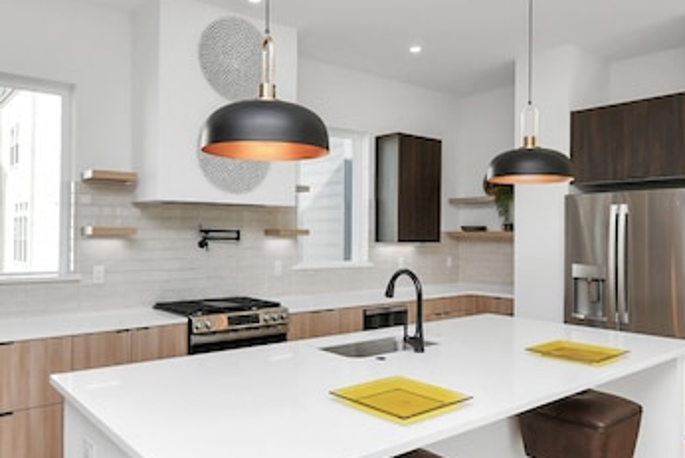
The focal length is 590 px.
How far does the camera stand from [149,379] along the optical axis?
2040 mm

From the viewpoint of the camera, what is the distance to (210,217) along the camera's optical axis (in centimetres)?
444

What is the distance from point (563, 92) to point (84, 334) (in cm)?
392

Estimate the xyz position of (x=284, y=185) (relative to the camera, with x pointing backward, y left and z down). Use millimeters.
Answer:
(-4391, 436, -320)

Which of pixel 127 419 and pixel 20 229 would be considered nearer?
pixel 127 419

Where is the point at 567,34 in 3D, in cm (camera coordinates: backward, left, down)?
(-448, -167, -144)

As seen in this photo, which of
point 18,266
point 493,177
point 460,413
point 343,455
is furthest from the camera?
point 18,266

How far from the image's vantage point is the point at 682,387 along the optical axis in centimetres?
294

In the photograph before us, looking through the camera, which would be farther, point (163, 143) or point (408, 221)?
point (408, 221)

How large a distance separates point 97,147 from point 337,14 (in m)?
1.85

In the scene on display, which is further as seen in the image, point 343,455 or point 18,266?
point 18,266

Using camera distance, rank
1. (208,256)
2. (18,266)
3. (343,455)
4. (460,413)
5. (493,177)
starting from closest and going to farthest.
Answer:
1. (343,455)
2. (460,413)
3. (493,177)
4. (18,266)
5. (208,256)

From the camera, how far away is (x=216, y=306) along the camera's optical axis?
4000 millimetres

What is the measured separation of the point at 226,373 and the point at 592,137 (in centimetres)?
367

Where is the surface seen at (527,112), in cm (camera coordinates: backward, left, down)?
(-314, -97, -61)

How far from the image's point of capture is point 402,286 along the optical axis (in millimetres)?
5713

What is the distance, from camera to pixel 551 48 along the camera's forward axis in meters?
4.79

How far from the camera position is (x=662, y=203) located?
4.09 m

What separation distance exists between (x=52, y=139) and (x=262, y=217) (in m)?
1.63

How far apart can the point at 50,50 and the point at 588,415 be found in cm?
367

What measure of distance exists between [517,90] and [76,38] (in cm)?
343

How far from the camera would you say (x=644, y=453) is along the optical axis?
120 inches

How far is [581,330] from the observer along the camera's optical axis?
314 cm
